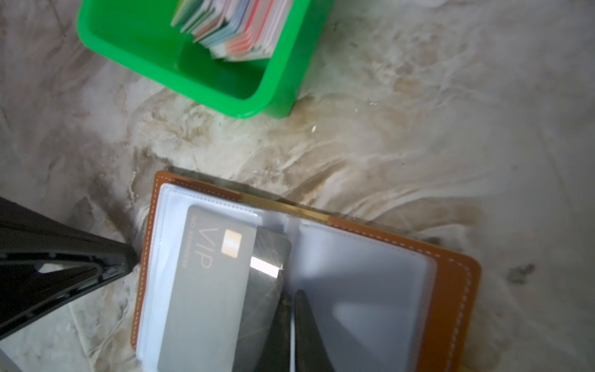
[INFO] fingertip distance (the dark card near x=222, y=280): 3.5 centimeters
